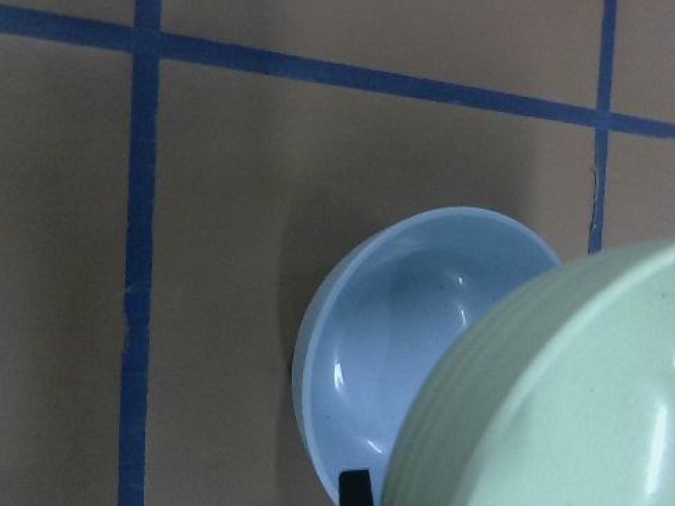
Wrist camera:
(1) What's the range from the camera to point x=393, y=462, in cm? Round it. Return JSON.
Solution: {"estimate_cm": 12}
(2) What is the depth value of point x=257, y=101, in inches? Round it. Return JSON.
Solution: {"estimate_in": 11}
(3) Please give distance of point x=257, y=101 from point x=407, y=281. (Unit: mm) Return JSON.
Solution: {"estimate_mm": 100}
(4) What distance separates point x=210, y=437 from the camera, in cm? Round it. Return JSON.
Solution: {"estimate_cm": 26}
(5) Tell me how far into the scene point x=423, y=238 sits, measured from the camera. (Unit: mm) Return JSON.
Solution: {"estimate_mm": 260}
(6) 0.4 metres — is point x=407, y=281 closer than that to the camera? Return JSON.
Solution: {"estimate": true}
